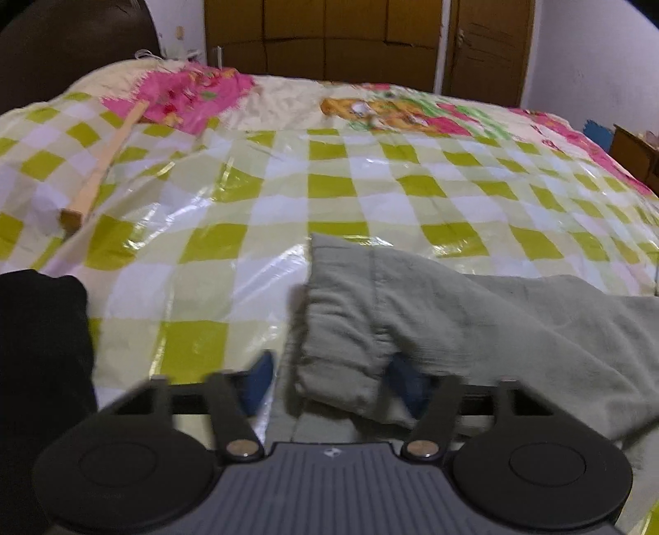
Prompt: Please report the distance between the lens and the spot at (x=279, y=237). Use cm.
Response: 26.9

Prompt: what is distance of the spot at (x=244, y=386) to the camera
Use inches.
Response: 3.9

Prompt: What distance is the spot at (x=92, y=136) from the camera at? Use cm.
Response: 34.1

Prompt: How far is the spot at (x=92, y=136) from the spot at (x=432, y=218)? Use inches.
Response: 20.7

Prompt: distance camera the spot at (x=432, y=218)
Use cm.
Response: 30.5

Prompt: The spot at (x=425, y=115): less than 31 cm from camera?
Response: no

